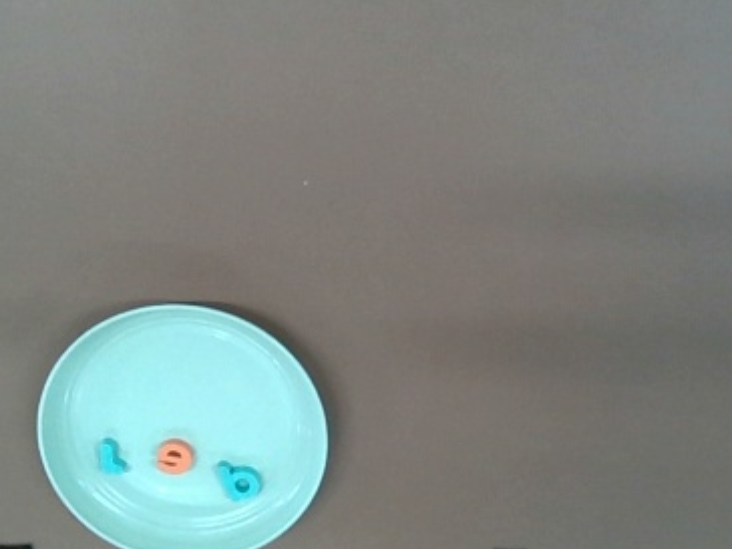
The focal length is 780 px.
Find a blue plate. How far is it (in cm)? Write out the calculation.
Pixel: (181, 427)
Edge pixels: (39, 434), (326, 434)
Apparent size = 326 - 39 = 287 px
Real size ~ 19.7 cm
Depth = focal length * real size / apparent size = 780 * 19.7 / 287 = 53.5 cm
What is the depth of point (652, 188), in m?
0.496
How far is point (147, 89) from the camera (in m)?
0.484
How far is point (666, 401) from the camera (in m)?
0.540
